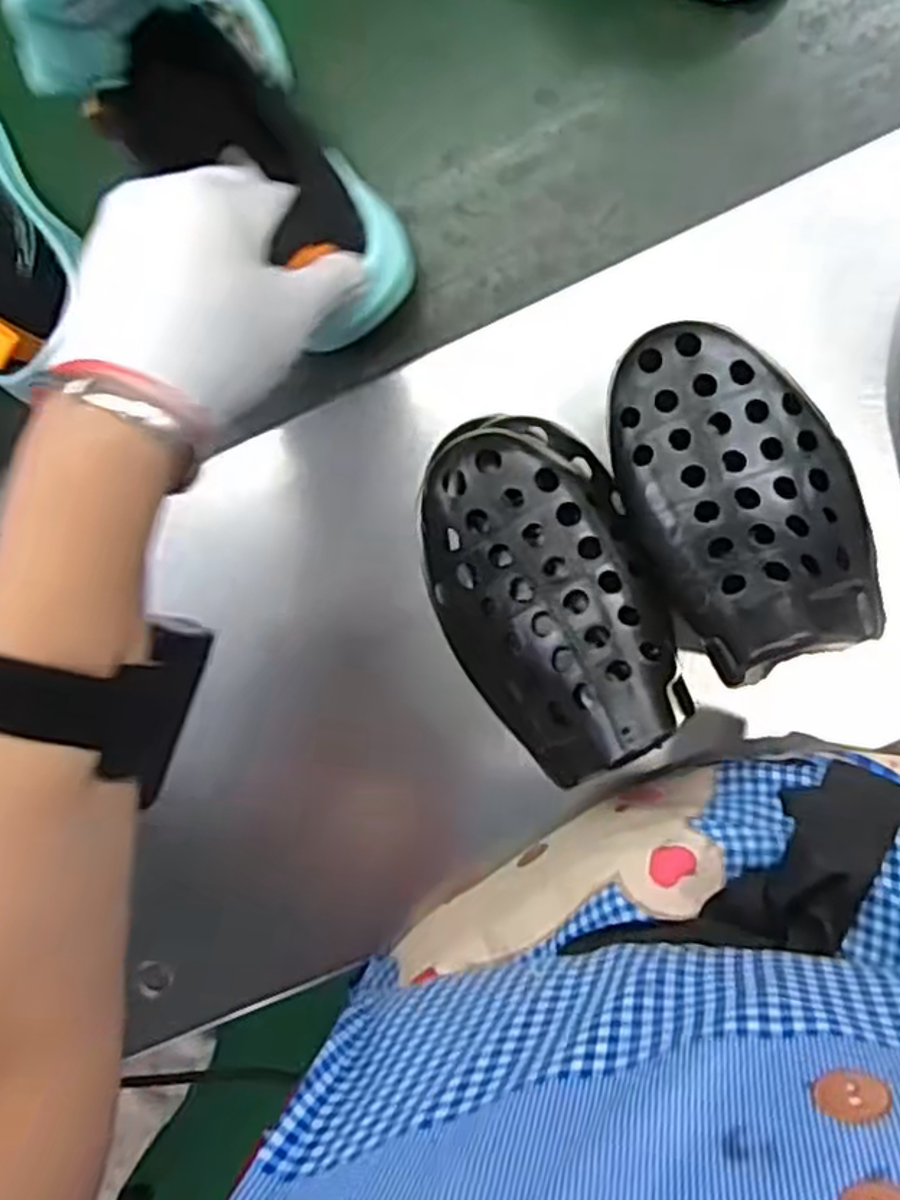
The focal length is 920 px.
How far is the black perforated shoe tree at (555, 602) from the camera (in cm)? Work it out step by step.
Opposite edges: (473, 419), (618, 769)
Actual span ≈ 13.4 cm
Span in the image = sqrt((618 - 473)^2 + (769 - 419)^2) = 379 px
Depth = focal length * actual span / span in the image = 920 * 13.4 / 379 = 32.5 cm
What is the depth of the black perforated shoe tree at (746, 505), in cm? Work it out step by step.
Opposite edges: (677, 321), (799, 657)
Actual span ≈ 12.0 cm
Span in the image = sqrt((799 - 677)^2 + (657 - 321)^2) = 357 px
Depth = focal length * actual span / span in the image = 920 * 12.0 / 357 = 30.9 cm
